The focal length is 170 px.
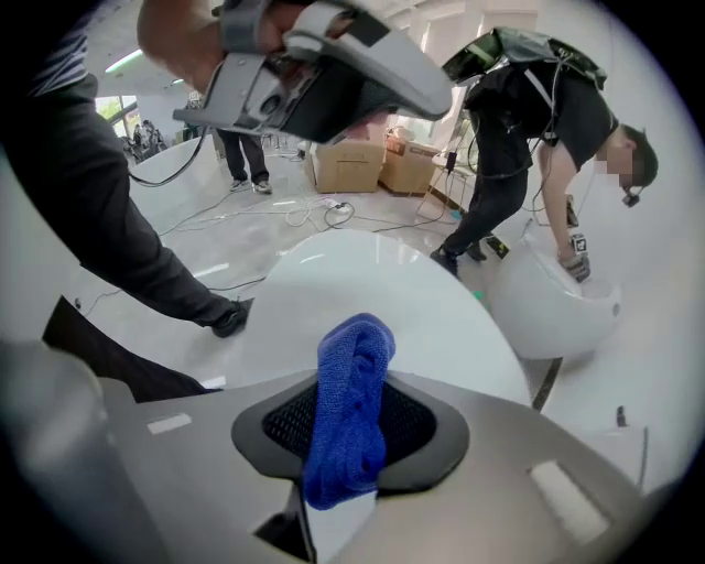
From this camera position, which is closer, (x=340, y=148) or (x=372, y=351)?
(x=372, y=351)

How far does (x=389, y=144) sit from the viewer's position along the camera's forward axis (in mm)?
1368

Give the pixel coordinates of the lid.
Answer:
[375, 280]

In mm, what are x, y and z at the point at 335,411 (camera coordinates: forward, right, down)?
(73, -9, 66)

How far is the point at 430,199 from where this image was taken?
1.743 meters

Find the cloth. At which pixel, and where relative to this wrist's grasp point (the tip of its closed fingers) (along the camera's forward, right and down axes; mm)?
(354, 375), offset (-21, 8, -2)

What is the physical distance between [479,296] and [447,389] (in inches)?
27.72

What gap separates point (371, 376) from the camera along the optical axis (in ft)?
0.280

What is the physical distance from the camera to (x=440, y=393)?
0.213 feet

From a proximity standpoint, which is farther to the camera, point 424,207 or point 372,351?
point 424,207

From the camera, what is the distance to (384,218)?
4.209 ft

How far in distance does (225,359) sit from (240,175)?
6.052 feet

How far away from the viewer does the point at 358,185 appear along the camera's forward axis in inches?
58.37

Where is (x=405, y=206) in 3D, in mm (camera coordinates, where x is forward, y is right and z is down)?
(1504, 523, -751)

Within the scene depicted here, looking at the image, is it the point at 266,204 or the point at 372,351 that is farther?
the point at 266,204

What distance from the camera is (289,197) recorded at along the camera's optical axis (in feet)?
4.345

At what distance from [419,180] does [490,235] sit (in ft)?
3.047

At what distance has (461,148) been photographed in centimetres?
158.1

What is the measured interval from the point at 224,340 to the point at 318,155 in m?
1.401
